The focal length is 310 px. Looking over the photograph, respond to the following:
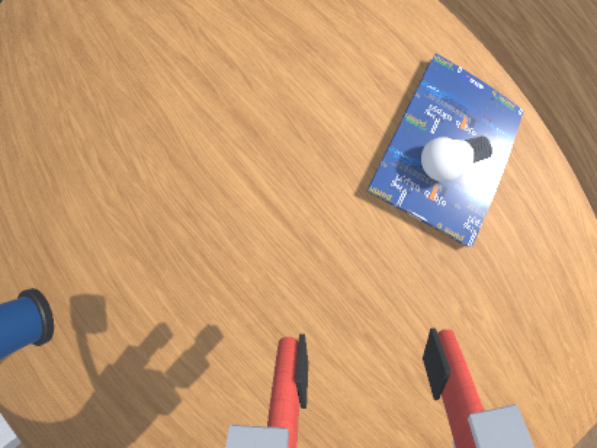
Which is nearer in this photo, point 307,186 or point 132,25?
point 307,186

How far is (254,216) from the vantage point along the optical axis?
33.5 centimetres

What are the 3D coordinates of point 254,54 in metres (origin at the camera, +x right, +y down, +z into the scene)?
(-0.057, -0.207, 0.339)

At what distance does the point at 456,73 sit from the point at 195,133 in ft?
1.026

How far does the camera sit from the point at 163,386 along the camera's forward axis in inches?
13.47

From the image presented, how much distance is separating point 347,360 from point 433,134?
270 millimetres

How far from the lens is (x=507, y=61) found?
62.7 centimetres

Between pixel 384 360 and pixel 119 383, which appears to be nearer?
pixel 384 360

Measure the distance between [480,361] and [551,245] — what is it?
0.596 ft

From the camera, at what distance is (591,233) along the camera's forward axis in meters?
0.300

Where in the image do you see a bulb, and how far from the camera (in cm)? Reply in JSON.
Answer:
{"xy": [453, 156], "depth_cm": 25.8}

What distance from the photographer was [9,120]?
37.4 centimetres

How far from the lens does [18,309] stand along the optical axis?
30.5 cm

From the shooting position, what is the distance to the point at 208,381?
0.337m

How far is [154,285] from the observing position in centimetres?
34.4

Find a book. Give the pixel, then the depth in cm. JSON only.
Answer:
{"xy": [453, 117], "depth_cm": 30.2}

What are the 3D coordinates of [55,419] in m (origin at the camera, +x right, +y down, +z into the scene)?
(-0.461, 0.330, 0.361)

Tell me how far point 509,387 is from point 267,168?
1.391 feet
